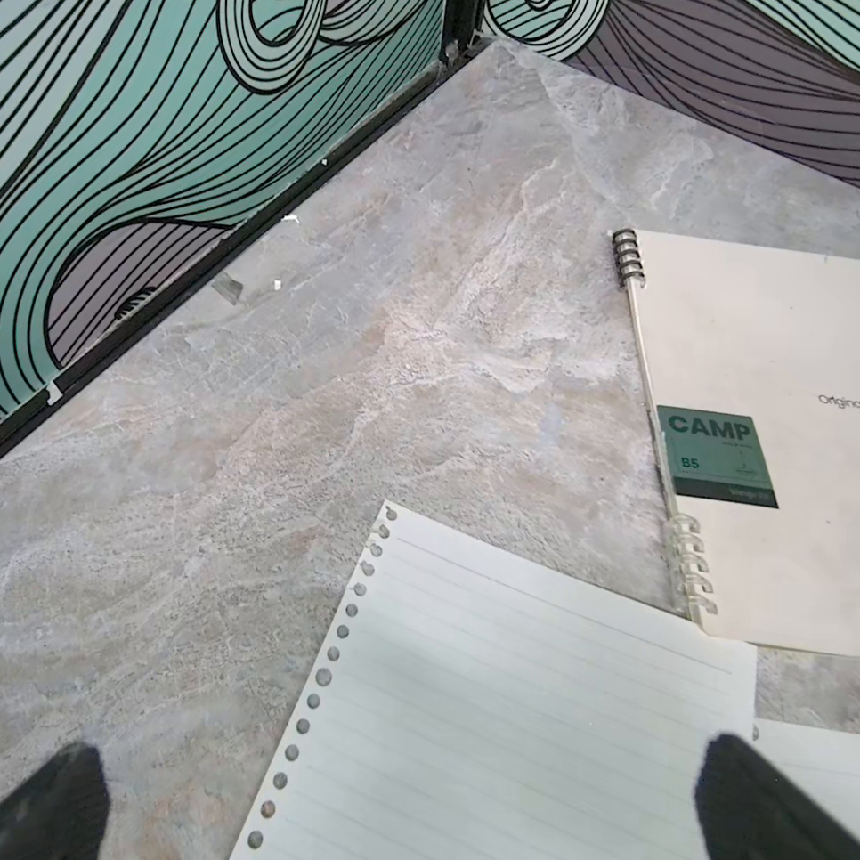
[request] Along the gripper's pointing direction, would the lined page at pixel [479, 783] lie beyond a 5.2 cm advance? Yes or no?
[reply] Yes.
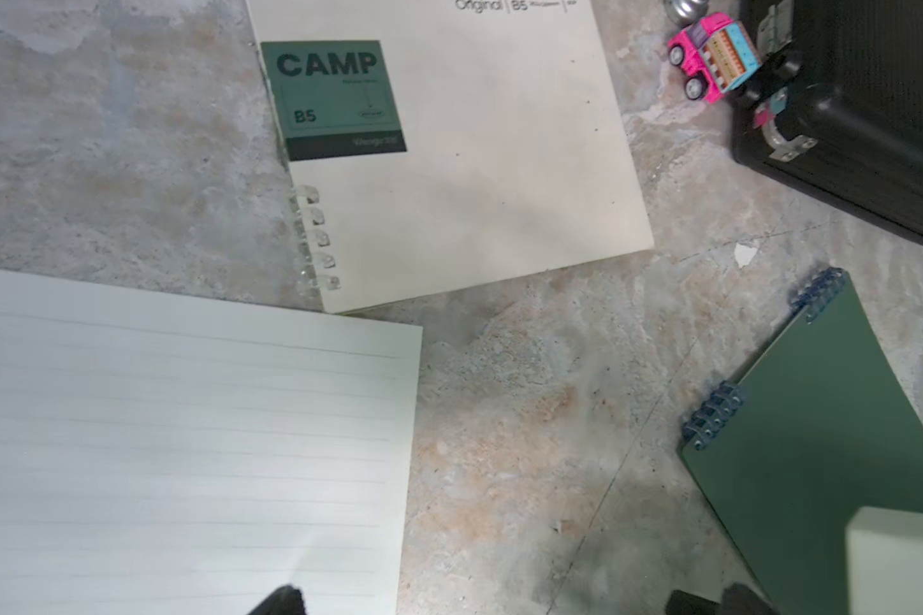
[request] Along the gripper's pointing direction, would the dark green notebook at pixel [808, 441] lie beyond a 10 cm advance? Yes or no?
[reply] Yes.
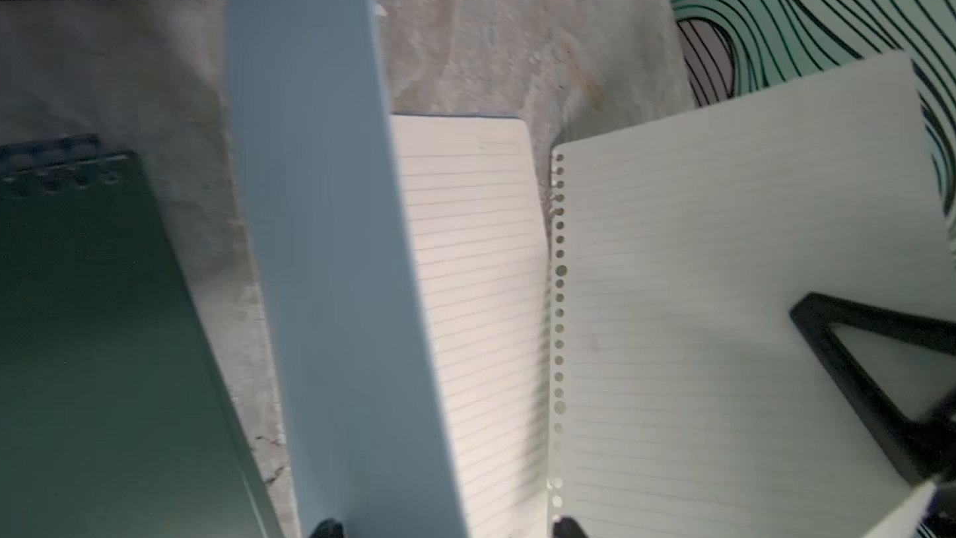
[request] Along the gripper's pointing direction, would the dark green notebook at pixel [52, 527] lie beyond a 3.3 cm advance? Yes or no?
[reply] Yes.
